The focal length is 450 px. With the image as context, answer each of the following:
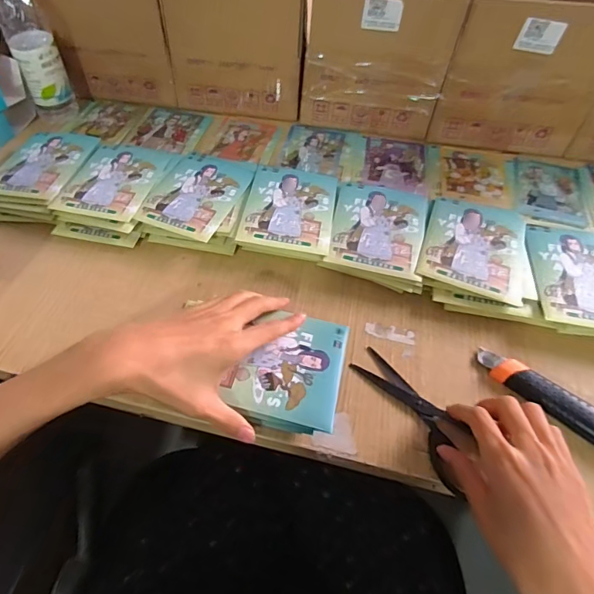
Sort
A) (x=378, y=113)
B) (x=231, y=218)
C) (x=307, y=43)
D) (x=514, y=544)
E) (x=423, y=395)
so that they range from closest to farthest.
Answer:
(x=514, y=544)
(x=423, y=395)
(x=231, y=218)
(x=307, y=43)
(x=378, y=113)

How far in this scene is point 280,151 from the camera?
0.66 m

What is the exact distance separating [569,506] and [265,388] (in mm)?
233

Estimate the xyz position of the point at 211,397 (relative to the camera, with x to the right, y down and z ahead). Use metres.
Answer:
(-0.072, 0.080, 0.378)

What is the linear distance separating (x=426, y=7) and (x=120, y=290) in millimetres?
512

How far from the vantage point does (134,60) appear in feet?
2.11

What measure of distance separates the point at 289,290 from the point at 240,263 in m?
0.07

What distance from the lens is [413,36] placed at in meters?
0.56

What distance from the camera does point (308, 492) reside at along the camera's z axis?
548 mm

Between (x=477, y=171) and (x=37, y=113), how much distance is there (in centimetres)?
69.8

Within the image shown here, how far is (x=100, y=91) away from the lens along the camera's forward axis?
2.302ft

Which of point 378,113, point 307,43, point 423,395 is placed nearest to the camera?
point 423,395

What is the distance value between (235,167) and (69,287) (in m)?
0.26

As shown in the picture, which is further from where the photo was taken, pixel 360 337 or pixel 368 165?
pixel 368 165

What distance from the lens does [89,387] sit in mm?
331

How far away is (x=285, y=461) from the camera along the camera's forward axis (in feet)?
1.88

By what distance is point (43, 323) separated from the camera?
1.548ft

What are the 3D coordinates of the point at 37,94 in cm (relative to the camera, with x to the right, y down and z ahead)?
(-39.7, -30.9, 62.3)

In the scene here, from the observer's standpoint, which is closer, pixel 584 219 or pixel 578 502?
pixel 578 502

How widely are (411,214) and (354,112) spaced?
22.3cm

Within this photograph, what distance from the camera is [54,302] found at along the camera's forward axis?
0.48 metres

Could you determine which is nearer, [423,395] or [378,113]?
[423,395]

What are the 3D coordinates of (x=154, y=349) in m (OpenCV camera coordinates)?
(-0.113, 0.040, 0.354)
